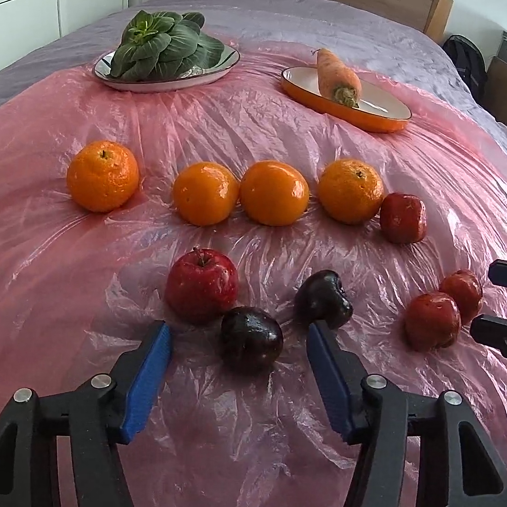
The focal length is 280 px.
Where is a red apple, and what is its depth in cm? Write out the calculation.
Pixel: (202, 285)
Edge pixels: (189, 322), (215, 250)
Span in the image = sqrt((215 - 189)^2 + (322 - 250)^2) = 77 px
Actual span: about 3.3 cm
Distance = focal length * actual span / span in the image = 280 * 3.3 / 77 = 12.0 cm
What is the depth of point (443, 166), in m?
0.226
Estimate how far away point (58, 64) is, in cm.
29.8
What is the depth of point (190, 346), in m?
0.114
